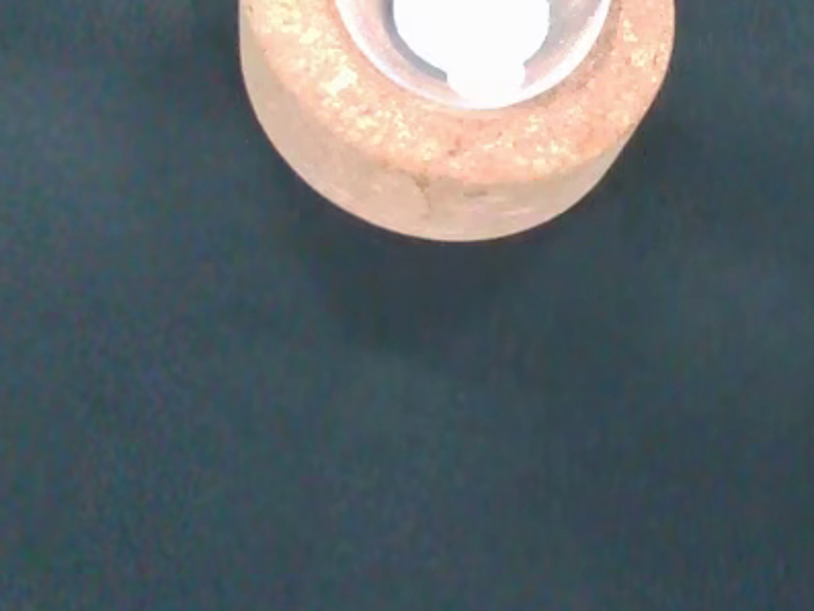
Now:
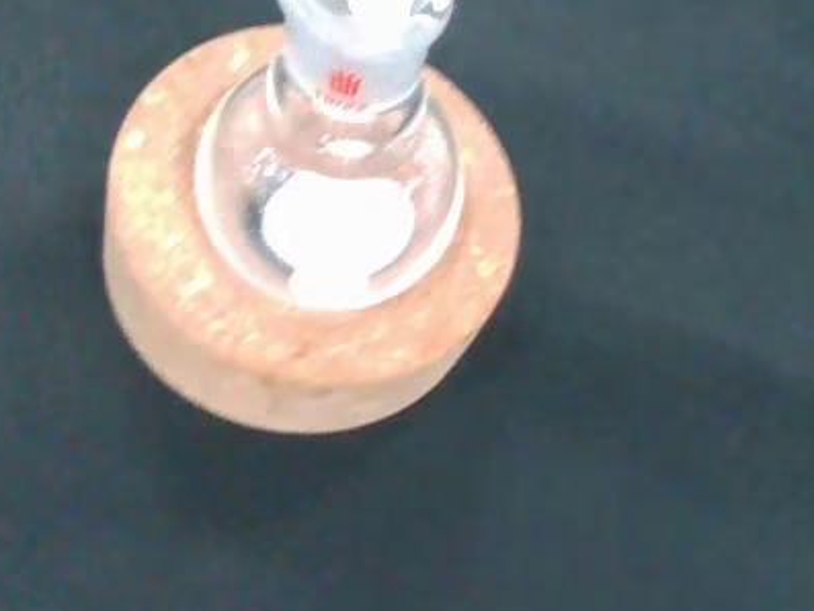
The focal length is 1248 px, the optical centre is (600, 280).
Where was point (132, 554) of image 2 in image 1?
[298, 366]
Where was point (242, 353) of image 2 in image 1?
[394, 152]
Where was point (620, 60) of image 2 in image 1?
out of view
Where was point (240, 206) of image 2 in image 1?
out of view
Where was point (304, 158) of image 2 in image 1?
out of view
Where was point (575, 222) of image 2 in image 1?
[727, 11]
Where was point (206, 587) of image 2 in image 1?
[373, 397]
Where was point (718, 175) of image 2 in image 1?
out of view
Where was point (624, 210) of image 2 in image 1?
out of view
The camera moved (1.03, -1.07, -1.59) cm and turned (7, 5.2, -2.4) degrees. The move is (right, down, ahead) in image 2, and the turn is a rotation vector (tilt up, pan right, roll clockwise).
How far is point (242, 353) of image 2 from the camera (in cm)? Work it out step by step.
In image 1: (394, 152)
Lens distortion: small
Without the rotation = (394, 152) rotated by (-7, -5.2, 2.4) degrees = (279, 293)
Parallax in y = 293 - 353 = -60 px
Pixels from centre = 293 - 280 = 13 px
Depth = (focal length * move down - pixels from centre * move ahead) / parallax = (1248 * (-1.07) - 13 * (-1.59)) / (-60) = (-1335.36 - (-20.67)) / (-60) = -1314.69 / (-60) = 21.9 cm
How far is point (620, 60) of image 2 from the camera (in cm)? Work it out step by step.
In image 1: out of view, so can't triangulate
Depth by eye: about 32.7 cm
